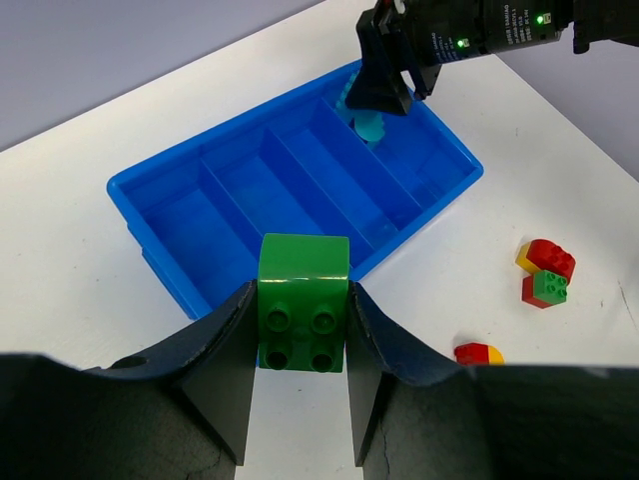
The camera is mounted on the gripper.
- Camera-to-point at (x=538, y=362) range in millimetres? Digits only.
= 465
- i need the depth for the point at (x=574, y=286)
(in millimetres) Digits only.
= 526
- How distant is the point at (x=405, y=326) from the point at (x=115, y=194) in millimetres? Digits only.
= 319
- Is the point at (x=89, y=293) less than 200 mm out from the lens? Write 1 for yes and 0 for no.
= 0
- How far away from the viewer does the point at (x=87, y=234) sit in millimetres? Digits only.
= 384
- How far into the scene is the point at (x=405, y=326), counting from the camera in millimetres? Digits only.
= 437
